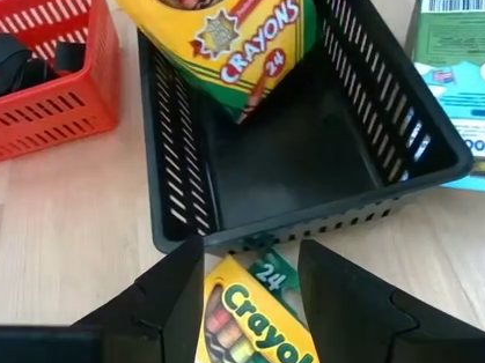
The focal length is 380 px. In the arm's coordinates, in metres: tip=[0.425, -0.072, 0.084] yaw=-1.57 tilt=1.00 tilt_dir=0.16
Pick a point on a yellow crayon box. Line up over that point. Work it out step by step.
Yellow crayon box: at (255, 354)
Spot straight below the gripper: (271, 308)
Error right in the image: about -0.008 m
Error up in the image: about -0.015 m
Image right, in the arm's axes = (cos(yaw), sin(yaw)) = (cos(-1.57), sin(-1.57)) = (0.001, -1.000)
Image up, in the arm's axes = (-sin(yaw), cos(yaw)) = (1.000, 0.001)
Move = error right * image right + error up * image up = -0.008 * (0.001, -1.000) + (-0.015) * (1.000, 0.001) = (-0.015, 0.008) m
Goal = tip + move = (0.425, -0.072) + (-0.015, 0.008) = (0.410, -0.064) m
Distance to move = sqrt((-0.015)^2 + 0.008^2) = 0.017 m
Lined up already (within 0.02 m)? 0.017 < 0.02, so yes
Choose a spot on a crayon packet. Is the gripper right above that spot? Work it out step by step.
Crayon packet: at (229, 24)
Spot straight below the gripper: (271, 308)
Error right in the image: about -0.002 m
Error up in the image: about 0.123 m
Image right, in the arm's axes = (cos(yaw), sin(yaw)) = (cos(-1.57), sin(-1.57)) = (0.001, -1.000)
Image up, in the arm's axes = (-sin(yaw), cos(yaw)) = (1.000, 0.001)
Move = error right * image right + error up * image up = -0.002 * (0.001, -1.000) + 0.123 * (1.000, 0.001) = (0.123, 0.002) m
Goal = tip + move = (0.425, -0.072) + (0.123, 0.002) = (0.548, -0.070) m
Distance to move = sqrt(0.123^2 + 0.002^2) = 0.123 m
Lined up (within 0.02 m)? 0.123 >= 0.02, so no
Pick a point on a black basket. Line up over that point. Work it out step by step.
Black basket: at (347, 142)
Spot straight below the gripper: (271, 308)
Error right in the image: about 0.048 m
Error up in the image: about 0.090 m
Image right, in the arm's axes = (cos(yaw), sin(yaw)) = (cos(-1.57), sin(-1.57)) = (0.001, -1.000)
Image up, in the arm's axes = (-sin(yaw), cos(yaw)) = (1.000, 0.001)
Move = error right * image right + error up * image up = 0.048 * (0.001, -1.000) + 0.090 * (1.000, 0.001) = (0.090, -0.048) m
Goal = tip + move = (0.425, -0.072) + (0.090, -0.048) = (0.515, -0.120) m
Distance to move = sqrt(0.090^2 + (-0.048)^2) = 0.102 m
Lined up already (within 0.02 m)? 0.102 >= 0.02, so no
